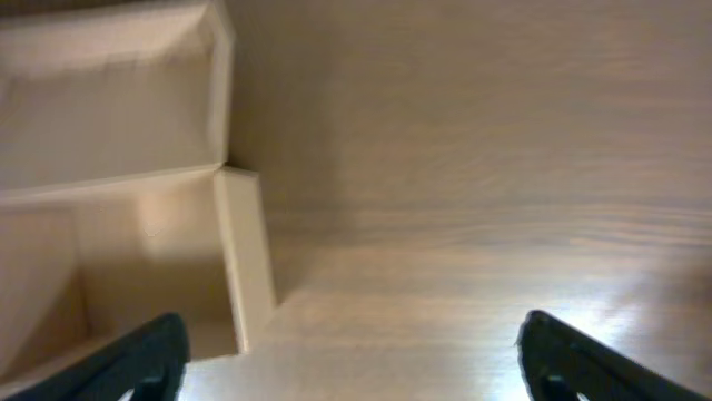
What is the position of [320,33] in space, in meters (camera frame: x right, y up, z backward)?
(-0.036, 0.163, -0.350)

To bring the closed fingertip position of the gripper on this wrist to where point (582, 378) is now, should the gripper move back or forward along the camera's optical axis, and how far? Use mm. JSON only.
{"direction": "back", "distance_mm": 24}

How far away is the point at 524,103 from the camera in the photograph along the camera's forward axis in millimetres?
353

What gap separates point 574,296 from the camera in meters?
0.361

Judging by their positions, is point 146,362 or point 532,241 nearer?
point 146,362

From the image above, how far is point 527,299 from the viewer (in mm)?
360

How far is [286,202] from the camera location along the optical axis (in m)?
0.355

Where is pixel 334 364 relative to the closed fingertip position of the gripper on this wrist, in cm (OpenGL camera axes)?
(-2.3, -13.0, -26.6)

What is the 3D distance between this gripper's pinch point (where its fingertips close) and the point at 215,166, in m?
0.202

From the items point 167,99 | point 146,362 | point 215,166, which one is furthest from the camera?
point 167,99

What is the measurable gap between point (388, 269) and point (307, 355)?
0.392 feet

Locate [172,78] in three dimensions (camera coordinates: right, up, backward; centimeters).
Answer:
(-17.9, 11.9, -34.6)

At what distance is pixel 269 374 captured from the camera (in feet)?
1.187

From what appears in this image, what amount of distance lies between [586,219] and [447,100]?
183mm

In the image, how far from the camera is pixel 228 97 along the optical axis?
0.352 metres

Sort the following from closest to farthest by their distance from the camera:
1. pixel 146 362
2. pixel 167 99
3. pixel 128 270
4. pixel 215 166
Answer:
1. pixel 146 362
2. pixel 215 166
3. pixel 167 99
4. pixel 128 270

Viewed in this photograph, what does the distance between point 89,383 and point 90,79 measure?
0.384m

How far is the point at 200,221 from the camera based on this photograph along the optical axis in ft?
1.168

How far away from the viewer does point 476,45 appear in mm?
351

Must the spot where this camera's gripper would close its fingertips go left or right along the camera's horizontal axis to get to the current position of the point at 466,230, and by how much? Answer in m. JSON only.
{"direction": "right", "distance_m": 0.108}

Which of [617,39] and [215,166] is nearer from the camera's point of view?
[215,166]

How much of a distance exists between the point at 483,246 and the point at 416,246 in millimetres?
67

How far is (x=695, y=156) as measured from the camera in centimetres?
35.6

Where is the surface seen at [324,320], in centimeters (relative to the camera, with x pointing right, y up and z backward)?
(-3.4, -11.8, -36.0)

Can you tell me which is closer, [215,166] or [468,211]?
[215,166]

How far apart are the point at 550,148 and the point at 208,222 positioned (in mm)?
345

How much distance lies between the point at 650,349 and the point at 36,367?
57.2 cm
